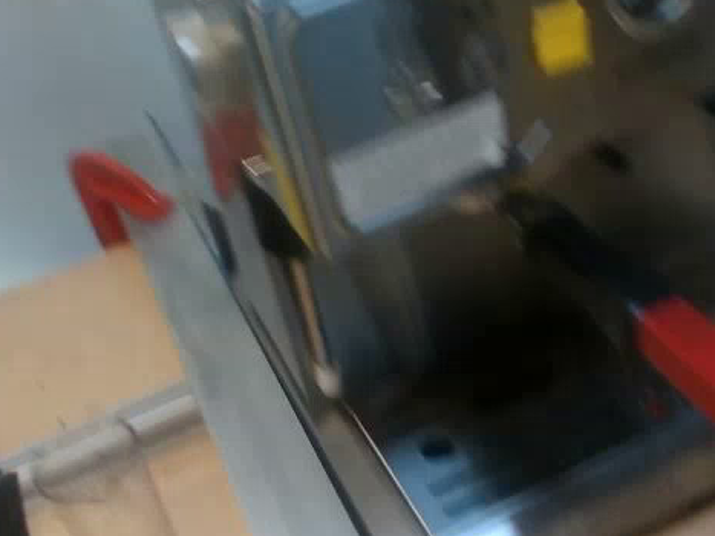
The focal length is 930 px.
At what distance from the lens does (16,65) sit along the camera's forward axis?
2.645ft

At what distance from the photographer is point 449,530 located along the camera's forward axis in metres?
0.445

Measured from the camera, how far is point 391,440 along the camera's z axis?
1.644ft

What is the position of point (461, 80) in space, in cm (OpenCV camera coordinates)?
(3.7, -6.6, 33.2)

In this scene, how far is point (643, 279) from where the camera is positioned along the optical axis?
35.1cm

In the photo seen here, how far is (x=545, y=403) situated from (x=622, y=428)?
0.141 ft

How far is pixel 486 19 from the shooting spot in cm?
32.4

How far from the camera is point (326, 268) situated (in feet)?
1.592

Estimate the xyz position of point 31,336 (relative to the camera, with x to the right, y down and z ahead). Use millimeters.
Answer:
(-256, 54, 733)

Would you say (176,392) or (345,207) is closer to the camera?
(345,207)

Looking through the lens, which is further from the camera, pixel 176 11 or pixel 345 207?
pixel 176 11

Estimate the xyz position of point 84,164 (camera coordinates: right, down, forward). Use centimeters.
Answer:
(-23.2, -8.8, 80.0)

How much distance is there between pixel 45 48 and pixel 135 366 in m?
0.309

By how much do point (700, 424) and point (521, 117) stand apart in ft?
0.700

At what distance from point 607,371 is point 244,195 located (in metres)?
0.221

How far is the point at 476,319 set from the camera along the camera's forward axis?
0.544 meters

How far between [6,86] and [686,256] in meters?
0.577

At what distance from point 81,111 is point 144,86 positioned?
0.196ft

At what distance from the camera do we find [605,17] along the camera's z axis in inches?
13.56

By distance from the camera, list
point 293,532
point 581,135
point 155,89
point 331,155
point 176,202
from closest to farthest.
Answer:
point 331,155
point 581,135
point 293,532
point 176,202
point 155,89

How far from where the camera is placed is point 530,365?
1.725 ft

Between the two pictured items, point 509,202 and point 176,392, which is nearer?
point 509,202

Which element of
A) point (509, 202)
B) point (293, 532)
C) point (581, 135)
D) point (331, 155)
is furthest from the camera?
point (293, 532)
